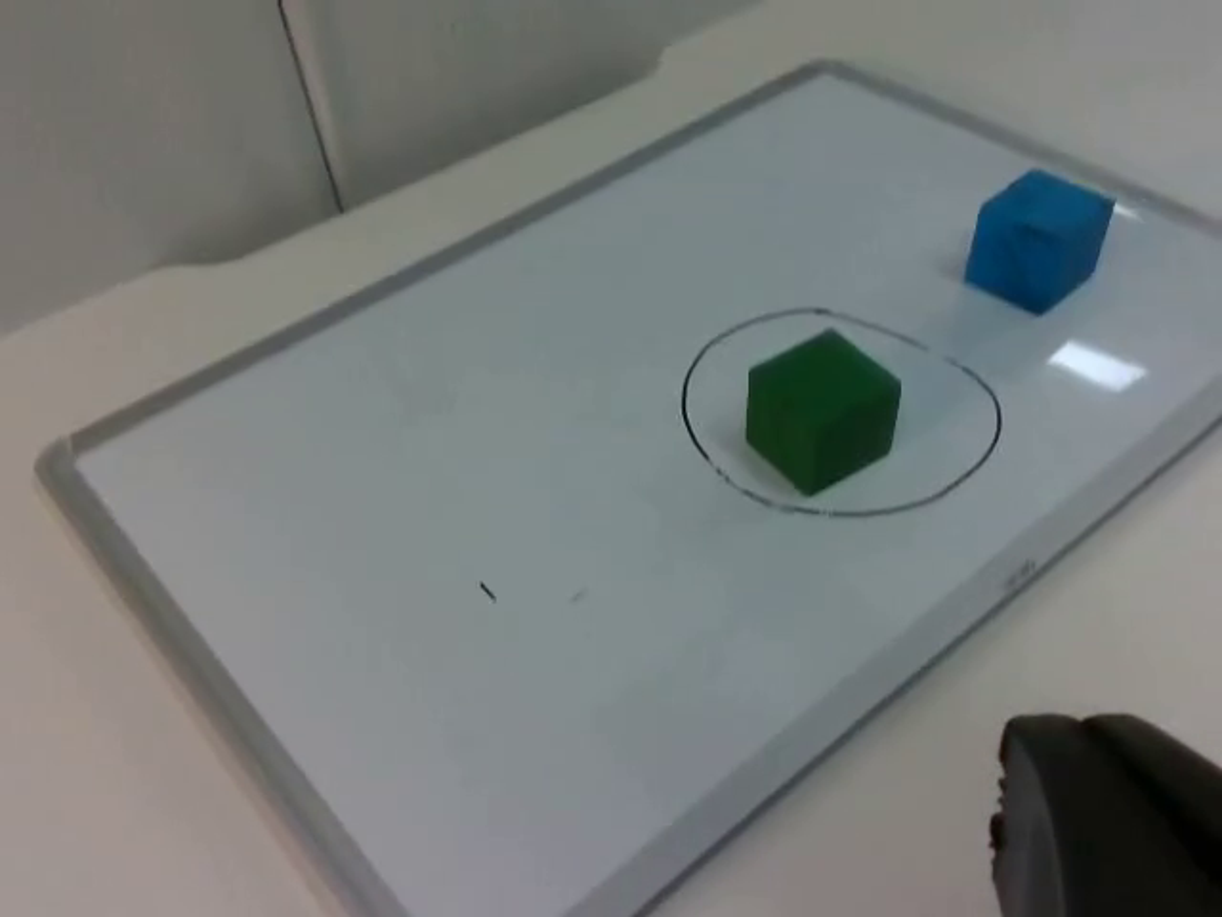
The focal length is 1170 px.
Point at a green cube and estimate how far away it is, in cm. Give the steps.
Position in the image: (821, 409)
Opposite edges: (753, 446), (891, 374)
Size in pixels = sqrt((891 - 753)**2 + (446 - 374)**2) = 156 px
Actual size ~ 7.3 cm
Depth = focal length * actual size / size in pixels = 1170 * 7.3 / 156 = 54.8 cm
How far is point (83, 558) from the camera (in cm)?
56.0
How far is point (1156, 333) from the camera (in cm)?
61.2
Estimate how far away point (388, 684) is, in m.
0.49
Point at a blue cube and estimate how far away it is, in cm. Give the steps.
Position in the image: (1035, 237)
Opposite edges: (1011, 303), (1061, 178)
Size in pixels = sqrt((1061 - 1011)**2 + (303 - 178)**2) = 135 px
Actual size ~ 6.8 cm
Depth = focal length * actual size / size in pixels = 1170 * 6.8 / 135 = 58.9 cm
